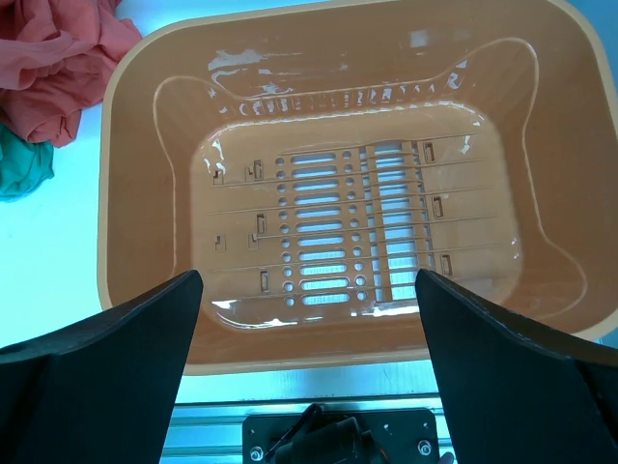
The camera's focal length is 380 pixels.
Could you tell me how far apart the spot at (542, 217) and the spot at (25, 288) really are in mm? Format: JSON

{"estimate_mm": 574}

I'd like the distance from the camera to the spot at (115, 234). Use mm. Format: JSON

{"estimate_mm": 278}

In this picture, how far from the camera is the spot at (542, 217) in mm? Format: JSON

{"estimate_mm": 358}

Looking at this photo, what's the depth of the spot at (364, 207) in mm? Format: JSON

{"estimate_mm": 417}

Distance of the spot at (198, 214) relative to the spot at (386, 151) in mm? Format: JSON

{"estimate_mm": 224}

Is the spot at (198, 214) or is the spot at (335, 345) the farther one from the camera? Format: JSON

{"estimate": "spot at (198, 214)"}

